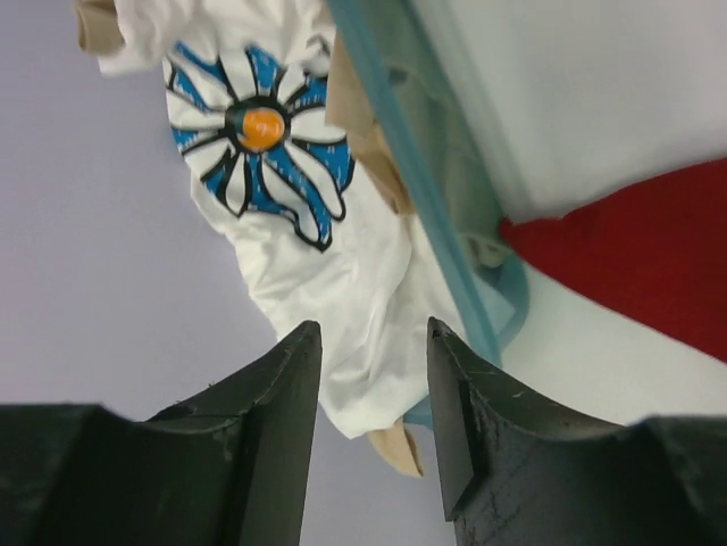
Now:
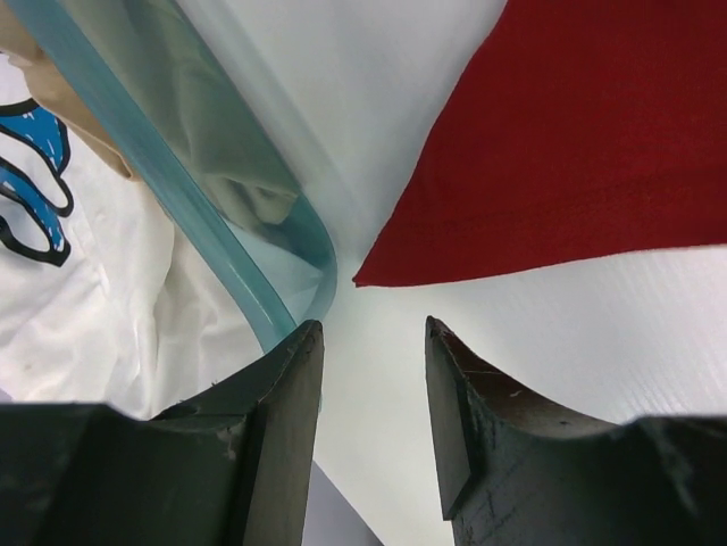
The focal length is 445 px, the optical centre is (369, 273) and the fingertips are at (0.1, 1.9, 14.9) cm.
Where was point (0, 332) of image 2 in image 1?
[281, 290]
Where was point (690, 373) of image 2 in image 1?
out of view
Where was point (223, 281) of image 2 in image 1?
[455, 300]
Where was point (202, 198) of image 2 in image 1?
[457, 247]
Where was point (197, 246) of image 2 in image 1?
[444, 275]
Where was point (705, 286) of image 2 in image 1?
out of view
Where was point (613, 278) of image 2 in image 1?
out of view
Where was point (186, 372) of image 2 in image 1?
[398, 353]
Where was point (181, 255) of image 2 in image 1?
[412, 270]
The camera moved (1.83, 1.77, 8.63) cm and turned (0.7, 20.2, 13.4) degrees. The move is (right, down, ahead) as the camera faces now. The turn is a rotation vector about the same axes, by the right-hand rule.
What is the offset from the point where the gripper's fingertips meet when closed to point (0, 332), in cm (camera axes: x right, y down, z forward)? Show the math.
In image 1: (281, 290)
Lens distortion: small
Without the rotation = (281, 290) rotated by (-0.7, -20.2, -13.4) degrees = (108, 341)
Shift in x = 108 − 0 = 108 px
Pixels from centre = 108 − 369 = -261 px
Depth = (focal length × move right − pixels from centre × move ahead) ÷ shift = (445 × 1.83 − (-261) × 8.63) ÷ 108 = (814.35 − (-2252.43)) ÷ 108 = 3066.78 ÷ 108 = 28.4 cm
Right of the camera ≈ -23.9 cm
Down from the camera ≈ 3.8 cm
Offset = (right, down, depth) − fingertips = (-23.9, 3.8, 28.4) − (0.1, 1.9, 14.9) = (-24.0, 1.9, 13.5) cm
Between the fingers? no
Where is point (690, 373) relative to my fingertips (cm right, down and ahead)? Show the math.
In image 1: out of view, so can't triangulate
Depth ≈ 18.2 cm
Right of the camera ≈ 13.3 cm
Down from the camera ≈ 4.1 cm
Offset = (right, down, depth) − fingertips = (13.3, 4.1, 18.2) − (0.1, 1.9, 14.9) = (13.2, 2.2, 3.3) cm
Between the fingers? no
